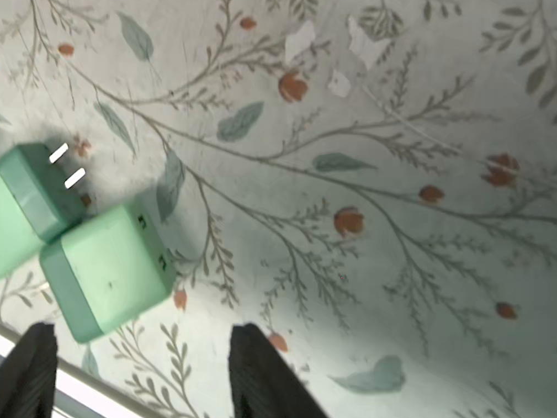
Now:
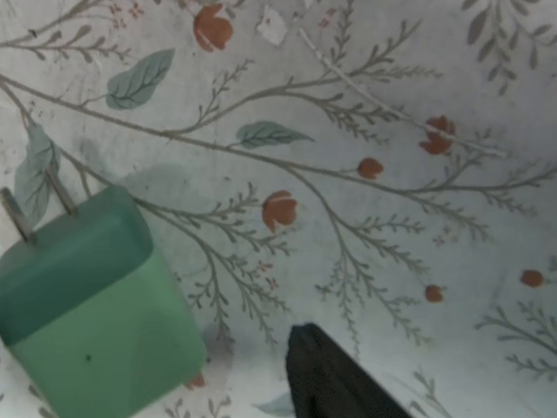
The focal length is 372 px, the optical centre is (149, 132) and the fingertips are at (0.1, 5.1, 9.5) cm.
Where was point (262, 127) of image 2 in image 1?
[333, 157]
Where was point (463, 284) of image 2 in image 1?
[539, 306]
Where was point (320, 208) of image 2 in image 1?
[385, 223]
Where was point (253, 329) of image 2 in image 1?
[328, 314]
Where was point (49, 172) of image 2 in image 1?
[178, 180]
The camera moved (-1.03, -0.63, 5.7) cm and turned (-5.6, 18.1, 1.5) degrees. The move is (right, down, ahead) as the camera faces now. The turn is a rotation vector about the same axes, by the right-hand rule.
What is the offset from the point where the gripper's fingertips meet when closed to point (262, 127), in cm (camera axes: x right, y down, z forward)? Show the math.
In image 1: (333, 157)
Lens distortion: small
With the camera's turn undone = (333, 157) rotated by (5.6, -18.1, -1.5) degrees = (203, 117)
Disparity in x = 203 - 262 = -59 px
Pixels from centre = 203 - 149 = 54 px
Depth = (focal length * move right - pixels from centre * move ahead) / disparity = (372 * (-1.03) - 54 * 5.7) / (-59) = (-383.16 - 307.8) / (-59) = -690.96 / (-59) = 11.7 cm
Right of the camera = (x - centre x) * depth / focal length = (262 - 149) * 11.7 / 372 = 3.6 cm
Down from the camera = (y - centre y) * depth / focal length = (127 - 132) * 11.7 / 372 = -0.2 cm
From the fingertips = (right, down, depth) - fingertips = (3.6, -0.2, 11.7) - (0.1, 5.1, 9.5) = (3.5, -5.3, 2.2) cm
Between the fingers? no
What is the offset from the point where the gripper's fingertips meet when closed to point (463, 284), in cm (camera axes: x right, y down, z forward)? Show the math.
In image 1: (539, 306)
Lens distortion: small
With the camera's turn undone = (539, 306) rotated by (5.6, -18.1, -1.5) degrees = (344, 225)
Disparity in x = 344 - 463 = -119 px
Pixels from centre = 344 - 149 = 195 px
Depth = (focal length * move right - pixels from centre * move ahead) / disparity = (372 * (-1.03) - 195 * 5.7) / (-119) = (-383.16 - 1111.5) / (-119) = -1494.66 / (-119) = 12.6 cm
Right of the camera ≈ 10.7 cm
Down from the camera ≈ 4.8 cm
From the fingertips = (right, down, depth) - fingertips = (10.7, 4.8, 12.6) - (0.1, 5.1, 9.5) = (10.6, -0.3, 3.1) cm
Between the fingers? no
